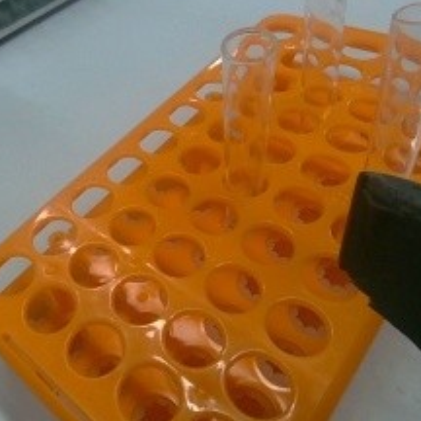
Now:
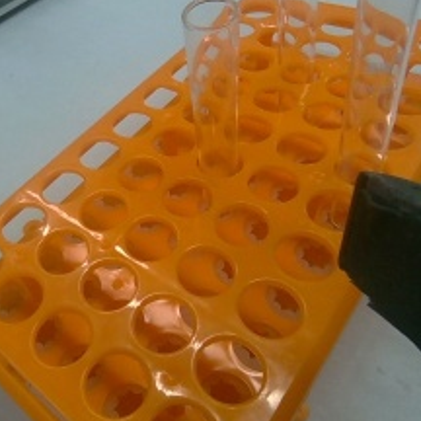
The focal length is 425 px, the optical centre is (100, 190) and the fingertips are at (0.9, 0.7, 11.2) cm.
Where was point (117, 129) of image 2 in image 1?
[143, 145]
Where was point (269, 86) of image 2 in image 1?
[292, 107]
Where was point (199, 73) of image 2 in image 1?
[234, 98]
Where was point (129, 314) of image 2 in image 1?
[160, 328]
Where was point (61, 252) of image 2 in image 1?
[90, 265]
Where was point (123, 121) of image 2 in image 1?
[148, 137]
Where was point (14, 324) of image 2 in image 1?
[47, 335]
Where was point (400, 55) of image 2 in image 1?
out of view
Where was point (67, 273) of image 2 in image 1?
[98, 287]
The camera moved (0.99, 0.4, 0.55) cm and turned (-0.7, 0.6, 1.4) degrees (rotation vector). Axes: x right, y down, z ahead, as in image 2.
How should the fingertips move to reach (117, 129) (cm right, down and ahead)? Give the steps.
Match in image 1: (143, 145)
Lens distortion: small
Without the rotation = (143, 145) rotated by (0.7, -0.6, -1.4) degrees = (137, 139)
Shift in x = 137 - 117 = 20 px
Pixels from centre = 137 - 100 = 37 px
Depth = (focal length * move right - pixels from centre * move ahead) / shift = (425 * 0.99 - 37 * 0.55) / 20 = (420.75 - 20.35) / 20 = 400.4 / 20 = 20.0 cm
Right of the camera = (x - centre x) * depth / focal length = (117 - 100) * 20.0 / 425 = 0.8 cm
Down from the camera = (y - centre y) * depth / focal length = (129 - 190) * 20.0 / 425 = -2.9 cm
From the fingertips = (right, down, depth) - fingertips = (0.8, -2.9, 20.0) - (0.9, 0.7, 11.2) = (-0.1, -3.6, 8.8) cm
Would the fingertips close on that exact spot? no
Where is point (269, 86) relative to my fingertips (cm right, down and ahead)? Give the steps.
Match in image 1: (292, 107)
Lens distortion: small
Without the rotation = (292, 107) rotated by (0.7, -0.6, -1.4) degrees = (285, 97)
Shift in x = 285 - 269 = 16 px
Pixels from centre = 285 - 100 = 185 px
Depth = (focal length * move right - pixels from centre * move ahead) / shift = (425 * 0.99 - 185 * 0.55) / 16 = (420.75 - 101.75) / 16 = 319 / 16 = 19.9 cm
Right of the camera = (x - centre x) * depth / focal length = (269 - 100) * 19.9 / 425 = 7.9 cm
Down from the camera = (y - centre y) * depth / focal length = (86 - 190) * 19.9 / 425 = -4.9 cm
From the fingertips = (right, down, depth) - fingertips = (7.9, -4.9, 19.9) - (0.9, 0.7, 11.2) = (7.0, -5.6, 8.7) cm
Would the fingertips close on that exact spot? no
